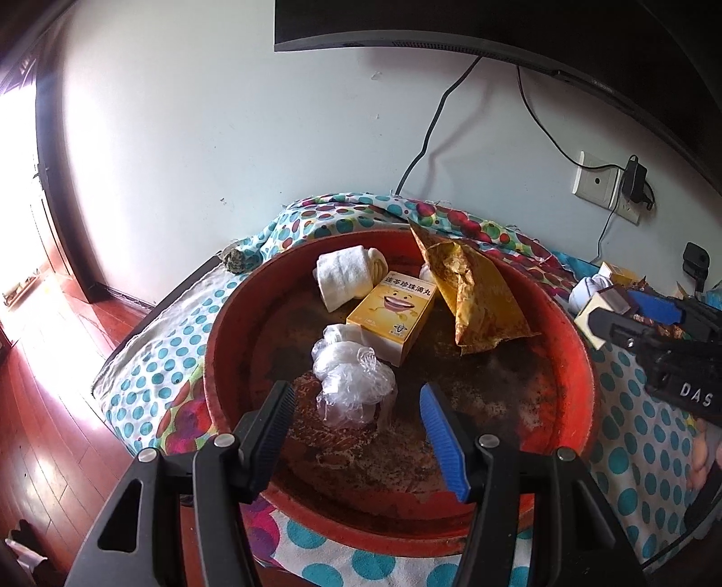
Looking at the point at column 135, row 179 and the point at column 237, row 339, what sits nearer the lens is the point at column 237, row 339.
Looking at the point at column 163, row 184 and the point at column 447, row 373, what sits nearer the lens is the point at column 447, row 373.
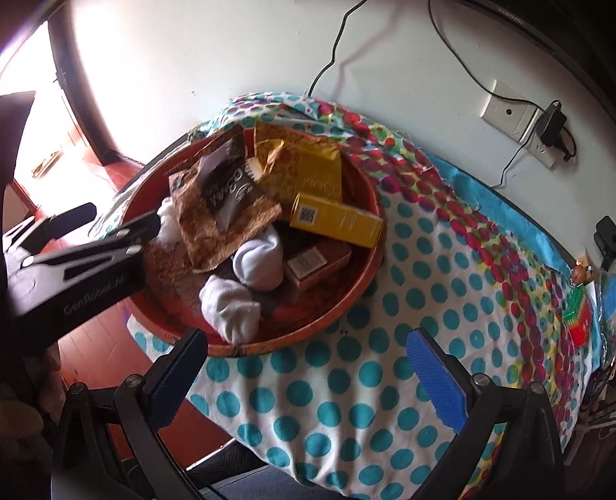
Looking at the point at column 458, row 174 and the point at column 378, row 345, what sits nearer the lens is the point at column 378, row 345.
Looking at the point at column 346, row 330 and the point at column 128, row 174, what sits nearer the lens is the point at column 346, row 330.
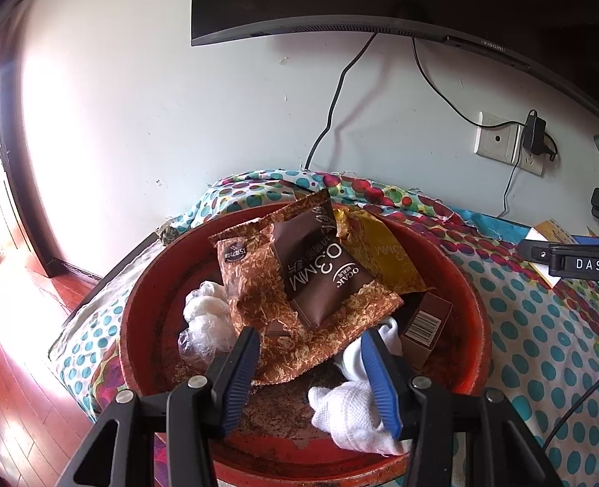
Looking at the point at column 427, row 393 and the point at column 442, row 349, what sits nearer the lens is the point at column 427, row 393.
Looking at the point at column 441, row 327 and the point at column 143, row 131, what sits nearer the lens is the point at column 441, row 327.
